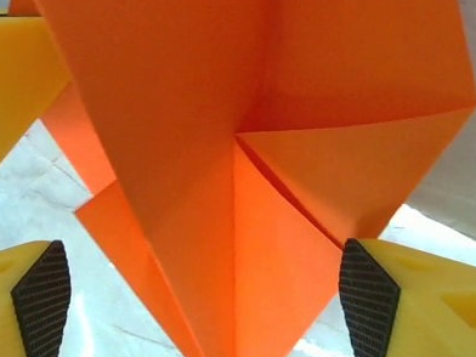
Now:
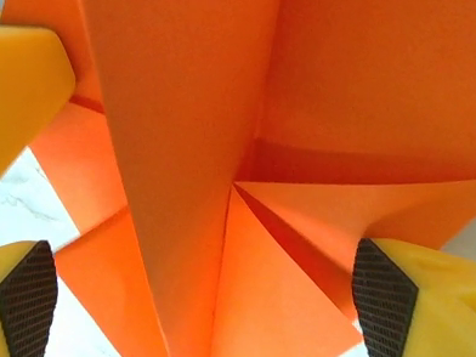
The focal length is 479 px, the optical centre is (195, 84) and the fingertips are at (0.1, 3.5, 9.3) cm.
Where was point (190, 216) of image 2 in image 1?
[185, 177]
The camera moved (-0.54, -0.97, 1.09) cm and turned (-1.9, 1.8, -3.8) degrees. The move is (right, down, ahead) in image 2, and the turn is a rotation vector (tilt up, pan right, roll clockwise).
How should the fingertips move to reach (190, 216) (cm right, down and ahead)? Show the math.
Same point in image 1: (185, 177)
Lens distortion: small
With the camera's turn undone = (185, 177) rotated by (1.9, -1.8, 3.8) degrees = (164, 159)
Parallax in y = 159 - 216 = -57 px
Pixels from centre = 159 - 84 = 75 px
Depth = (focal length * move down - pixels from centre * move ahead) / parallax = (479 * (-0.97) - 75 * 1.09) / (-57) = (-464.63 - 81.75) / (-57) = -546.38 / (-57) = 9.6 cm
Right of the camera = (x - centre x) * depth / focal length = (190 - 195) * 9.6 / 479 = -0.1 cm
Down from the camera = (y - centre y) * depth / focal length = (216 - 84) * 9.6 / 479 = 2.6 cm
Offset = (right, down, depth) - fingertips = (-0.1, 2.6, 9.6) - (0.1, 3.5, 9.3) = (-0.2, -0.9, 0.3) cm
Would closing now pinch that exact spot? maybe
